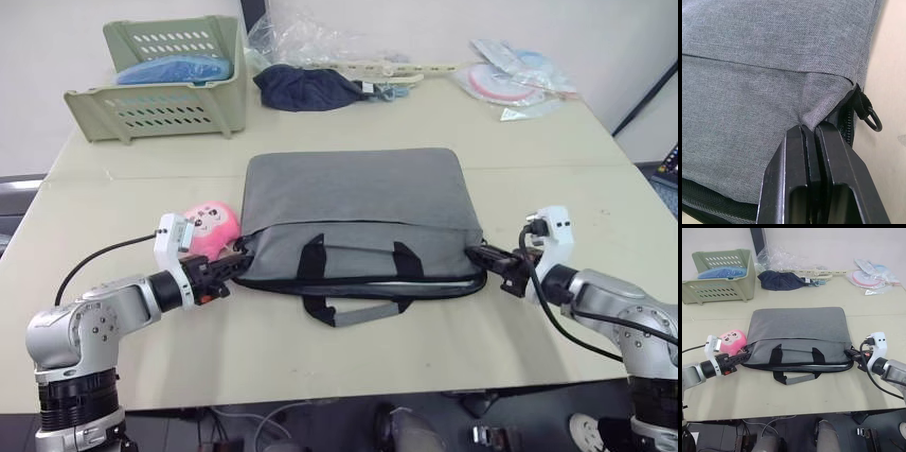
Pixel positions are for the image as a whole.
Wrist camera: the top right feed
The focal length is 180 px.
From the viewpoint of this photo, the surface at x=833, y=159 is 6 centimeters away.
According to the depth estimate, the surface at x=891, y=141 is 12 centimeters from the camera.
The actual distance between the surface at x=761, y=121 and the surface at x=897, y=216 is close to 9 centimeters.
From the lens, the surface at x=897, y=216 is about 10 centimeters away.
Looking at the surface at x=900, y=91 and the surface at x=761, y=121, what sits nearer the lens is the surface at x=761, y=121.
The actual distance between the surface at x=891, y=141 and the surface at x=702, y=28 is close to 15 centimeters.
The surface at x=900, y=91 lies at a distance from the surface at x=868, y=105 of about 5 centimeters.
